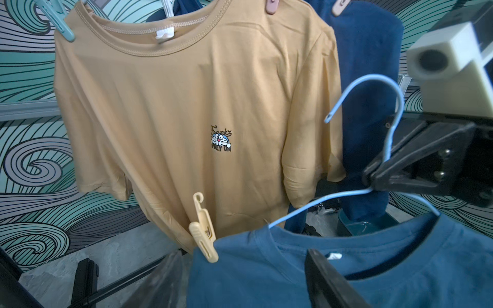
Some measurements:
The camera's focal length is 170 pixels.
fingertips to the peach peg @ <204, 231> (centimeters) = 11.5
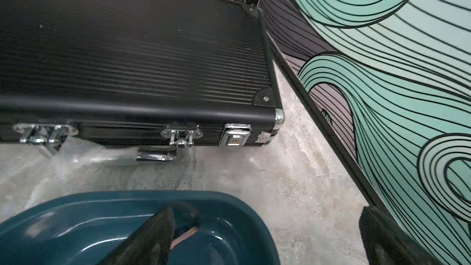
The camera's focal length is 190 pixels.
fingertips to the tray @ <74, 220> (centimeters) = 14.2
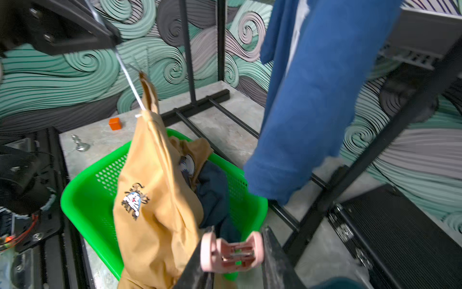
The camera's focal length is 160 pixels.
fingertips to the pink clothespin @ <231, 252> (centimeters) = 1.5
